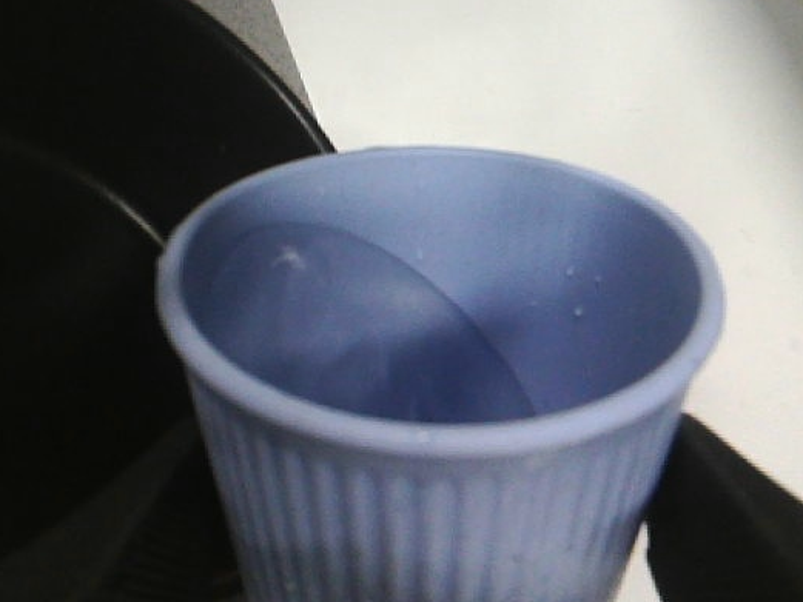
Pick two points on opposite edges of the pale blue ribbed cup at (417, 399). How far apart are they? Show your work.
Physical size ≈ 6.3 cm
Edge pixels: (194, 399), (682, 399)
Size in pixels = 682 - 194 = 488 px
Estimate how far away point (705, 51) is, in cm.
36.8
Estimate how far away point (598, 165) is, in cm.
40.0
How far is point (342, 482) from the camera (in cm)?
8.7
